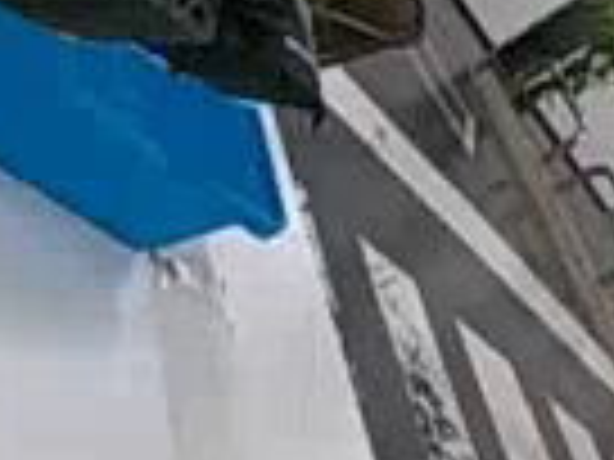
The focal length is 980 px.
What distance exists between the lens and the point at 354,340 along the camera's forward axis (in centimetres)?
300.4

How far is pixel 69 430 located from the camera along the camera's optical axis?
449mm

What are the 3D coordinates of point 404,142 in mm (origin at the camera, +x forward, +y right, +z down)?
(5150, 508, -455)

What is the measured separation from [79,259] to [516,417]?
3.727 meters

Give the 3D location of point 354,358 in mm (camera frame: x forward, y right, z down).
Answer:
(2927, 143, 379)

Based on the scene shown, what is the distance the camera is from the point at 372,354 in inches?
120.27

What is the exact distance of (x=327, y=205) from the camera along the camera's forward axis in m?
3.538

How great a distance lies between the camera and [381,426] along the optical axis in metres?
2.811

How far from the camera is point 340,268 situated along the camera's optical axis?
3.275 metres

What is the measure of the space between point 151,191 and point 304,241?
0.986 ft

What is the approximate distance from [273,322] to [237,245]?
62mm

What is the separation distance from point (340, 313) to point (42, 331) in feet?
8.474

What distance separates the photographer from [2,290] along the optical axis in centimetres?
47.0

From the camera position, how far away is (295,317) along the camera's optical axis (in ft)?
2.325

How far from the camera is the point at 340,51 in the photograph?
2339 millimetres

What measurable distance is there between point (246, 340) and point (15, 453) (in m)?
0.224

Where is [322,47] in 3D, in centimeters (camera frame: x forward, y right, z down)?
(232.7, 4.5, -41.6)

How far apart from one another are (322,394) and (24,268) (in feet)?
0.796
